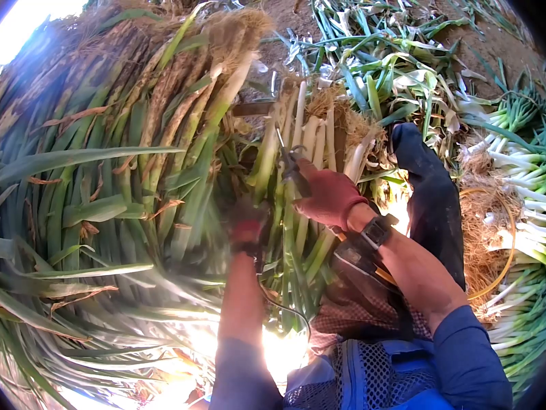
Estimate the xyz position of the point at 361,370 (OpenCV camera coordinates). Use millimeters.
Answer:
(114, 205, 182)

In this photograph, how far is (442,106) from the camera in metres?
0.520

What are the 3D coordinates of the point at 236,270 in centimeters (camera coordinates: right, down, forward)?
(-6.6, 12.0, 36.7)

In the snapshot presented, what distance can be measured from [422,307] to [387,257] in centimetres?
10.0

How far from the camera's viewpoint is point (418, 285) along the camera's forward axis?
22.1 cm

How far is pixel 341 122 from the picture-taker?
0.445m

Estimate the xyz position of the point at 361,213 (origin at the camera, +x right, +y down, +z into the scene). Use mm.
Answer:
(130, 12, 288)

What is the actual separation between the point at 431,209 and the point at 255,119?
76.5 centimetres

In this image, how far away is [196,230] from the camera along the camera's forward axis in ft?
1.378

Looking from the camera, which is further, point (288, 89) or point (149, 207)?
point (288, 89)

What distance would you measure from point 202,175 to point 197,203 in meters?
0.058

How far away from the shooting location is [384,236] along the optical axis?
26.1cm

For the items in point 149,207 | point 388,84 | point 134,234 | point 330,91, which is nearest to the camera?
point 134,234

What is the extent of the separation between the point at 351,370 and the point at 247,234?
1.055ft

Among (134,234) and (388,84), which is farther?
(388,84)

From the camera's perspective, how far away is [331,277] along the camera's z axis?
42.4 centimetres

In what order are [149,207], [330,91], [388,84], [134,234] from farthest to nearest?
[388,84] → [330,91] → [149,207] → [134,234]

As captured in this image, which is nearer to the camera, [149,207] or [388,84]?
[149,207]

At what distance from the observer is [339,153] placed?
1.520ft

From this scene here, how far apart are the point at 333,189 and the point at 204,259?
0.319m

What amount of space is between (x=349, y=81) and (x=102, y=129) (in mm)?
735

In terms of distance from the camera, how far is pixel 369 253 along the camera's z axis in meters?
0.282

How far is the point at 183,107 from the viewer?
353 millimetres
